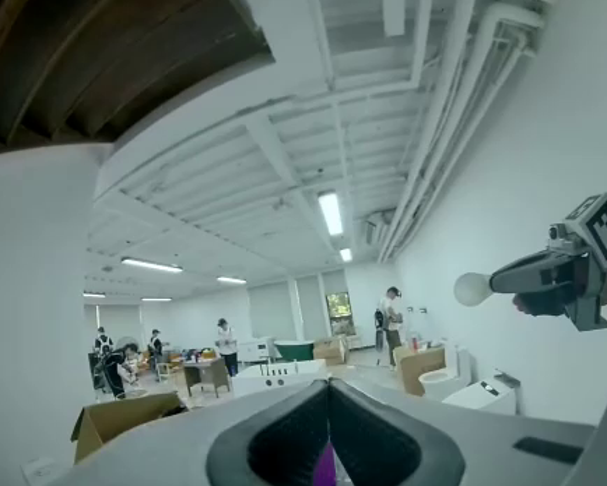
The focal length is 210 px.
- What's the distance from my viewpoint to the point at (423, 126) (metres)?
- It's roughly 1.361 metres from the lens.
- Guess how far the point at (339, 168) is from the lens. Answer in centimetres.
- Estimated at 224.0 centimetres.
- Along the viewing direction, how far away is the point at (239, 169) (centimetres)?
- It's about 203.5 centimetres away.
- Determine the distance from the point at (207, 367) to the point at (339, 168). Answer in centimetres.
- Roughly 418.5 centimetres.
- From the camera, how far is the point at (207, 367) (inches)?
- Around 140.4 inches.
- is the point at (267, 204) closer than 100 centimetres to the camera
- no
